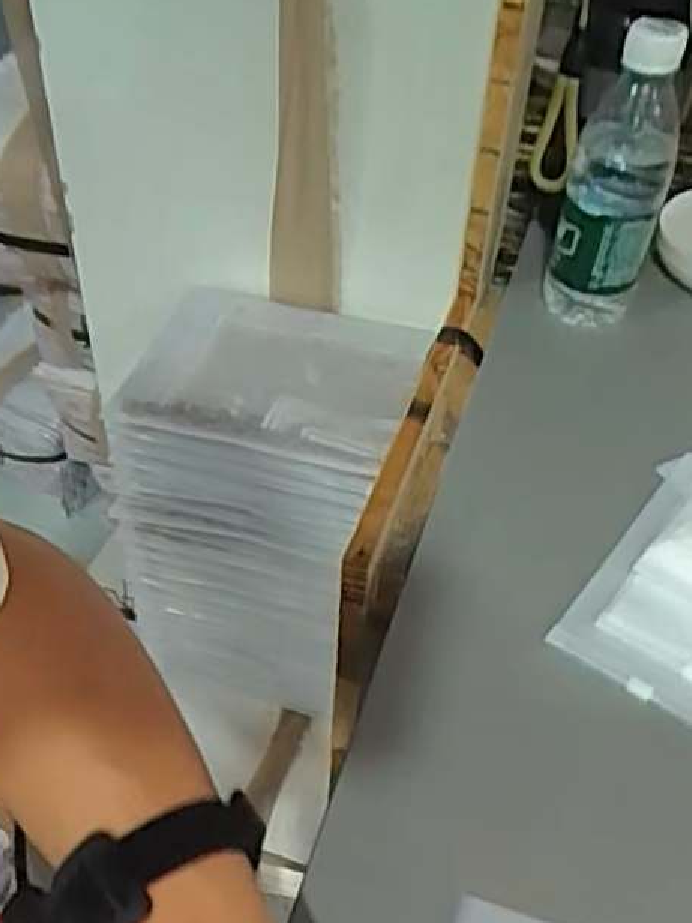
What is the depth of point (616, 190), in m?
0.586
